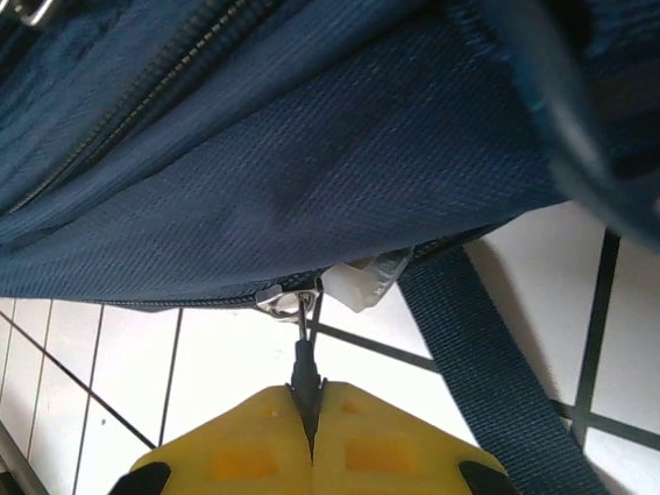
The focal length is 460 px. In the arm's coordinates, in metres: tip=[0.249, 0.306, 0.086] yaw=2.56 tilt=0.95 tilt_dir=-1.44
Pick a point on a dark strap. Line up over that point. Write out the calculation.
Dark strap: pixel (489, 355)
Where the gripper would land: (459, 385)
Offset right in the picture ≈ 0.009 m
Offset up in the picture ≈ 0.010 m
Picture right, in the arm's axes = (cos(yaw), sin(yaw)) = (cos(2.56), sin(2.56)) = (-0.836, 0.549)
Picture up, in the arm's axes = (-sin(yaw), cos(yaw)) = (-0.549, -0.836)
Move = offset right × picture right + offset up × picture up = 0.009 × (-0.836, 0.549) + 0.010 × (-0.549, -0.836) = (-0.013, -0.003) m
Goal = tip + move = (0.249, 0.306) + (-0.013, -0.003) = (0.236, 0.303) m
Length of the move = √((-0.013)² + (-0.003)²) = 0.013 m
Lined up before moving (within 0.02 m)? 0.013 < 0.02, so yes
